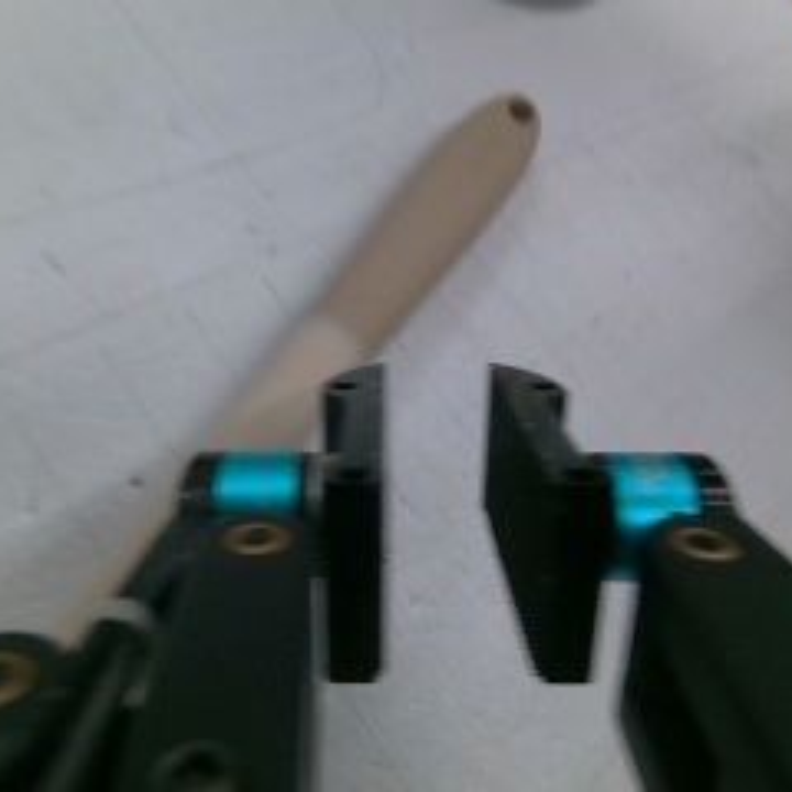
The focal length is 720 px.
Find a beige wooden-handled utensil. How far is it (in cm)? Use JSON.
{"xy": [453, 193], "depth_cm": 18.5}
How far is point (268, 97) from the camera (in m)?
0.186
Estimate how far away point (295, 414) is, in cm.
13.6
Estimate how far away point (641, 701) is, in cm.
7.1
